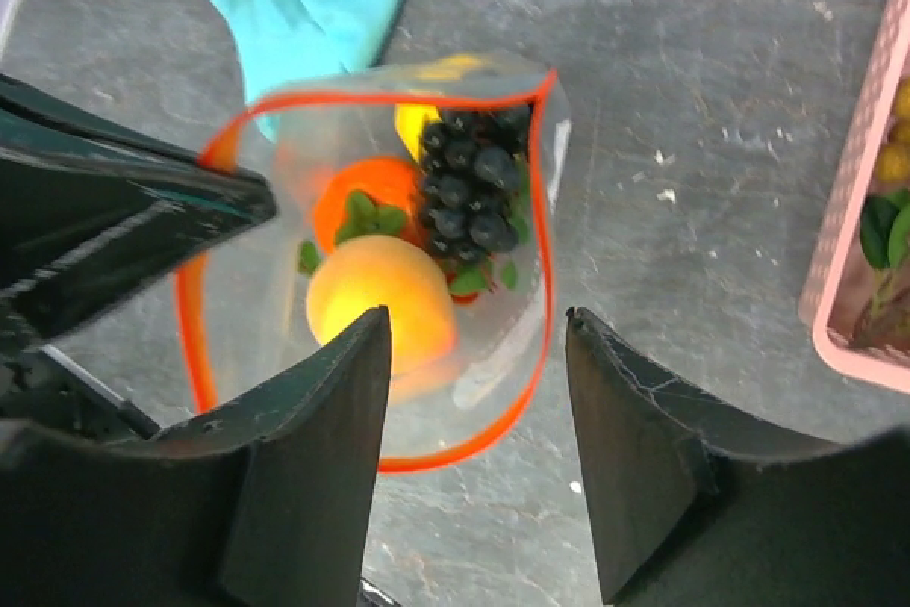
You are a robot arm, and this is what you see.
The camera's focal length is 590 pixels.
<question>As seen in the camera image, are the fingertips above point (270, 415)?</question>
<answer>Yes.</answer>
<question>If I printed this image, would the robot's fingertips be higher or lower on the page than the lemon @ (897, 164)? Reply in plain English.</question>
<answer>In the image, the robot's fingertips appear lower than the lemon @ (897, 164).</answer>
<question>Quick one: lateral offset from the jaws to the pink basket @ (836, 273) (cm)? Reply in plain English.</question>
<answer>The lateral shift required before the jaws line up with the pink basket is 16.9 cm right.</answer>
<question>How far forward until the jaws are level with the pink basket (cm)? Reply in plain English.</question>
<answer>Looking down the gripper's axis, the fingertips are behind the pink basket by 8.4 cm.</answer>
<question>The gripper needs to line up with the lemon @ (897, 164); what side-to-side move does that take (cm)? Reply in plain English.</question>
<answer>Laterally, the lemon @ (897, 164) lies away from the gripper tips by 21.0 cm right.</answer>
